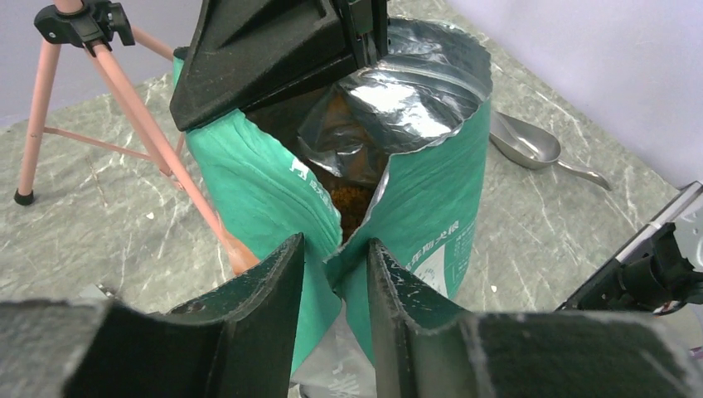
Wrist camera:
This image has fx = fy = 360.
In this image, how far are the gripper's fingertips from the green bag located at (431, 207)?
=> 5.0 centimetres.
